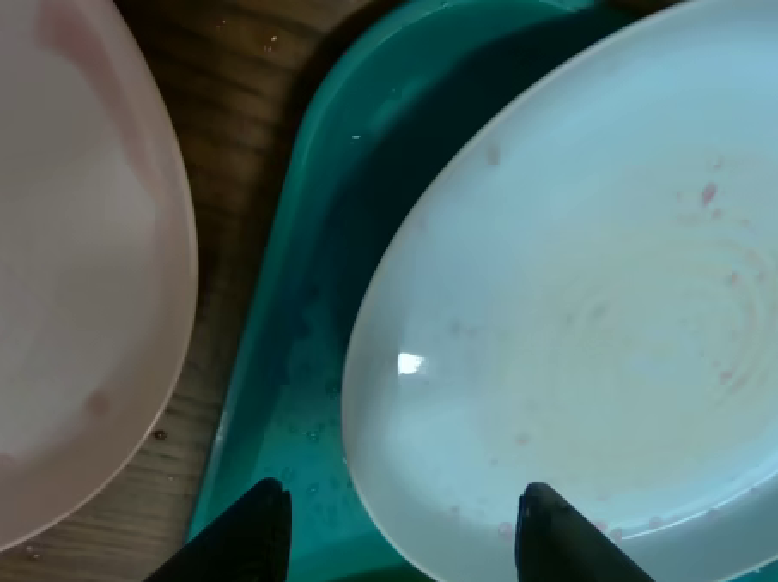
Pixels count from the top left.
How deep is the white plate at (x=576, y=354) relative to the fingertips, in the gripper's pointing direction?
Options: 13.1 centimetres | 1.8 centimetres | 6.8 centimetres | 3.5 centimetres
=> 6.8 centimetres
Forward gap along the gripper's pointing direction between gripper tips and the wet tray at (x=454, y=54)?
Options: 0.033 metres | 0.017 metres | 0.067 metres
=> 0.067 metres
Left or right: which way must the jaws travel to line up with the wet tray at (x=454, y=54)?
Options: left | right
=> right
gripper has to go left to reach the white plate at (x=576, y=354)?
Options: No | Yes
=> No
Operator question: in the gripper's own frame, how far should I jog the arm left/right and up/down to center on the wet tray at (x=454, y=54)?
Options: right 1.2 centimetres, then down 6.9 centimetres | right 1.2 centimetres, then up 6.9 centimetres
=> right 1.2 centimetres, then up 6.9 centimetres
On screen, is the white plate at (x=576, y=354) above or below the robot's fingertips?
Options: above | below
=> above
